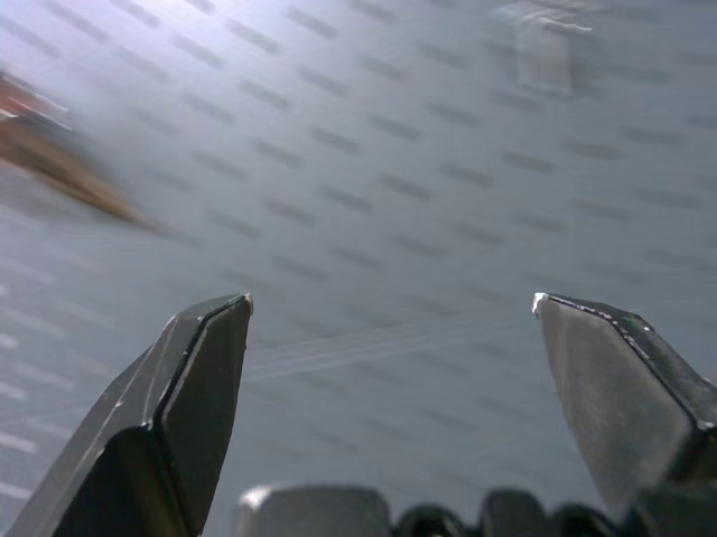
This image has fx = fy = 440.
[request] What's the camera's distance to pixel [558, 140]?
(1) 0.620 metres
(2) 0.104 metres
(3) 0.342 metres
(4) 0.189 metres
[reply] (4) 0.189 metres
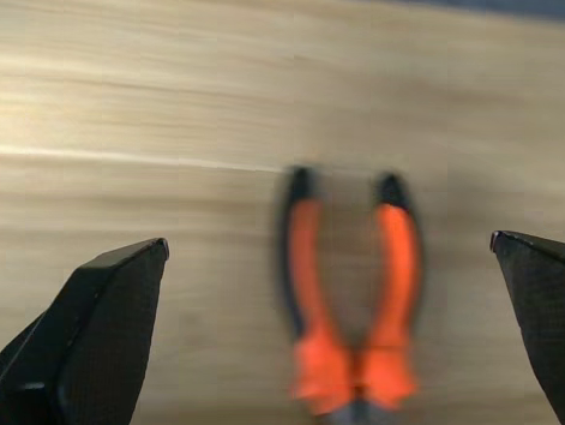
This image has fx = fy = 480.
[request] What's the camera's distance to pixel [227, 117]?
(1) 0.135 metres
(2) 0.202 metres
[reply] (2) 0.202 metres
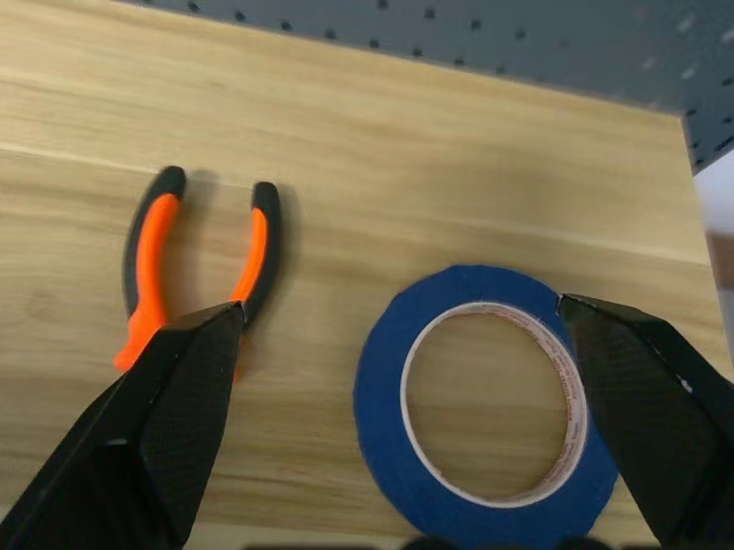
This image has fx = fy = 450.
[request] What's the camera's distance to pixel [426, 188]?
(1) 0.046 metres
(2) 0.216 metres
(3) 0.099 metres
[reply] (2) 0.216 metres
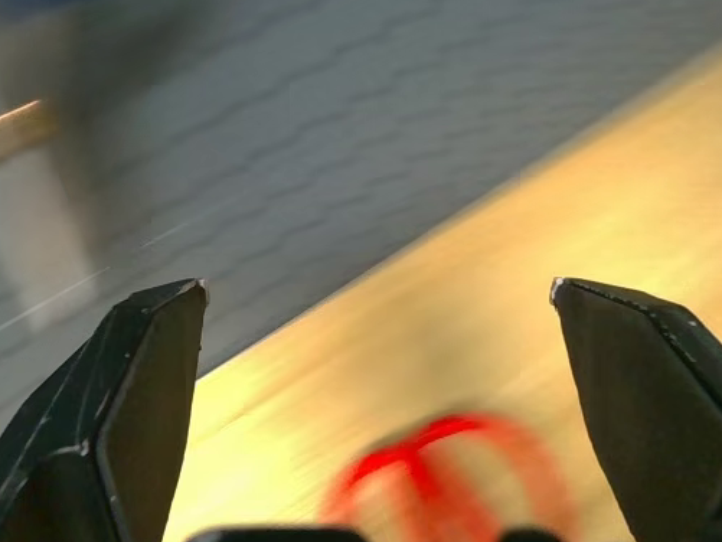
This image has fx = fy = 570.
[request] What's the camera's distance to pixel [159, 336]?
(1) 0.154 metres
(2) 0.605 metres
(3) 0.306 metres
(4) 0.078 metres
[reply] (4) 0.078 metres
